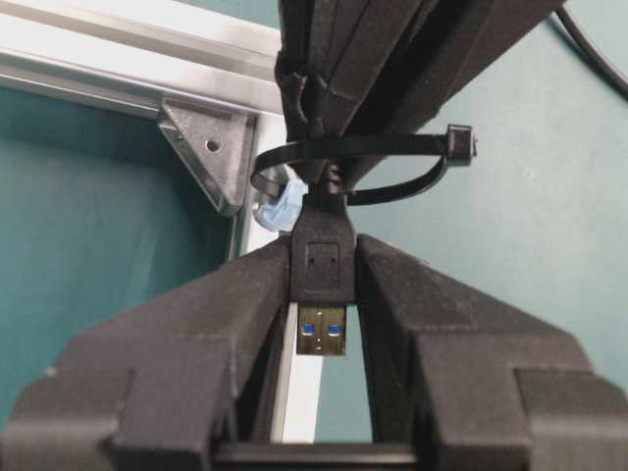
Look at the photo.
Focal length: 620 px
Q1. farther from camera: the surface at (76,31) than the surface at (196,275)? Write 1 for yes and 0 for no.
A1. 0

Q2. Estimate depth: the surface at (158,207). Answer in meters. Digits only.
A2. 0.21

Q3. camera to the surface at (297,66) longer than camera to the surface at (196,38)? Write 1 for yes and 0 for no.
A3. 0

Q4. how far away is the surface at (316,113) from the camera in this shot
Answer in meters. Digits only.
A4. 0.13

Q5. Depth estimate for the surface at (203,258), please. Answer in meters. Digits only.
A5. 0.21

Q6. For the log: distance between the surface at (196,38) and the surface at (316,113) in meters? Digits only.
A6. 0.08

